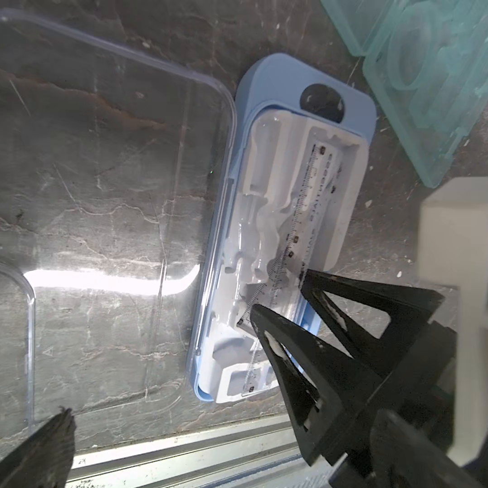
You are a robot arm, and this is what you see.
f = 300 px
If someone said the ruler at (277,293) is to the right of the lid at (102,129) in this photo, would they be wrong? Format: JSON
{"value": "no"}
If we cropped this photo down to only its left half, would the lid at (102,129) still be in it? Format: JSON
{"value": "yes"}
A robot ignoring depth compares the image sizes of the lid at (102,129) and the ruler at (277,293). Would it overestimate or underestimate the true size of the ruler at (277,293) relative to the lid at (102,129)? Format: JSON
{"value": "underestimate"}
